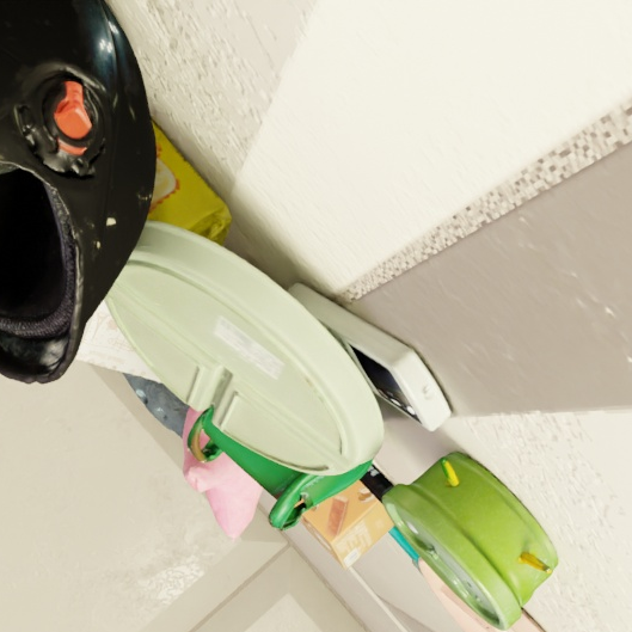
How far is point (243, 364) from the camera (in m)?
0.72
